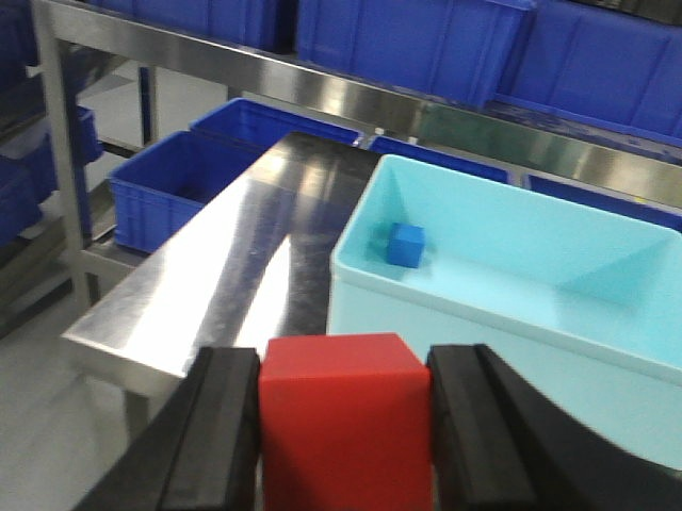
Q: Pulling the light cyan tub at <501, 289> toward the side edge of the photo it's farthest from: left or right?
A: left
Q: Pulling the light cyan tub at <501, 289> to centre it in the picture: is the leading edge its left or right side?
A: left
